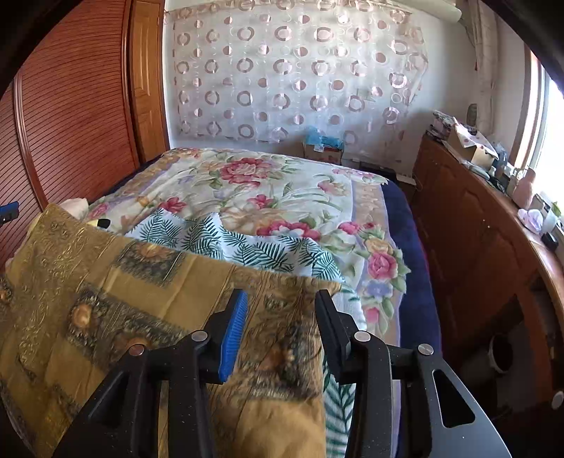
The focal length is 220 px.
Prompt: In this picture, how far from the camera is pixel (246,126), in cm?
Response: around 171.9 cm

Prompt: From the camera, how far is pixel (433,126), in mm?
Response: around 1342 mm

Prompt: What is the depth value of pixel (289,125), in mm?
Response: around 1676 mm

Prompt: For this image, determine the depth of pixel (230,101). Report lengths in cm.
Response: around 159.4 cm

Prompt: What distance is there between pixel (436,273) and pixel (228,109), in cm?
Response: around 202.8 cm

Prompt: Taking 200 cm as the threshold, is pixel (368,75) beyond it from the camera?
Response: nope

